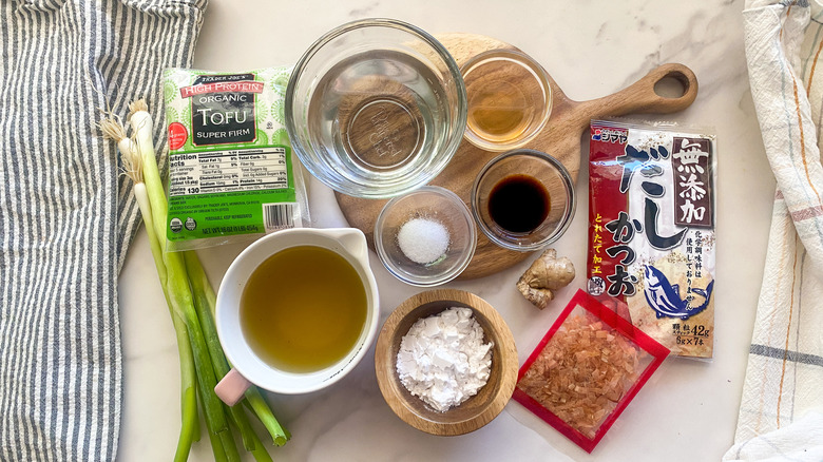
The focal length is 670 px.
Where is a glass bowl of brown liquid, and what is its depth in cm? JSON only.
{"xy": [505, 99], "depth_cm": 53.8}
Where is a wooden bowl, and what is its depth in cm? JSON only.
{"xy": [472, 405], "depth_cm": 50.9}
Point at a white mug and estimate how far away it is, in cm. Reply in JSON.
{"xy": [242, 346], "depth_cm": 50.0}
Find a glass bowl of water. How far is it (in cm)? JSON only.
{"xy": [376, 108], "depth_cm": 52.9}
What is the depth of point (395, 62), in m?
0.525
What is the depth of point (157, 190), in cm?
53.1
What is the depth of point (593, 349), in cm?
53.9
